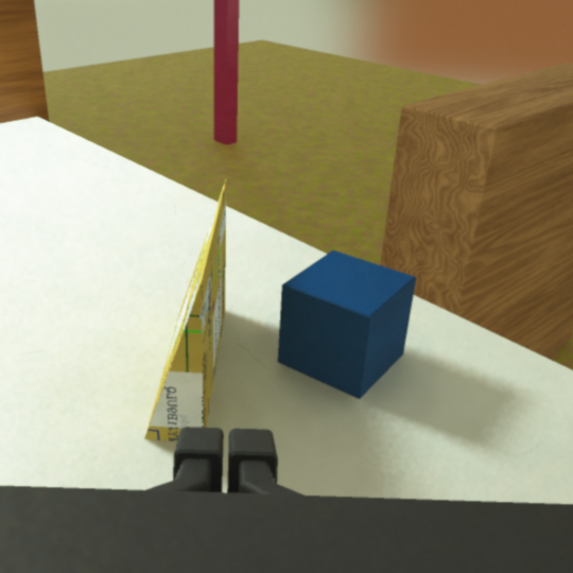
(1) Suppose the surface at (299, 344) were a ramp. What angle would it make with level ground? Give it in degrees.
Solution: approx. 90°
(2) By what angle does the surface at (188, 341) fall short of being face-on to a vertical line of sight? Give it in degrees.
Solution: approx. 90°
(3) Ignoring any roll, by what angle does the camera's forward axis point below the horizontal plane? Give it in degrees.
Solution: approx. 29°
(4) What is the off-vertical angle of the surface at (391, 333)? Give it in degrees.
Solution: approx. 0°
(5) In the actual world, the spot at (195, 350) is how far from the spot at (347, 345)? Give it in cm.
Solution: approx. 7 centimeters
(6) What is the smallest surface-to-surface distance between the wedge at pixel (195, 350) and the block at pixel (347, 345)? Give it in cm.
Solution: approx. 3 centimeters
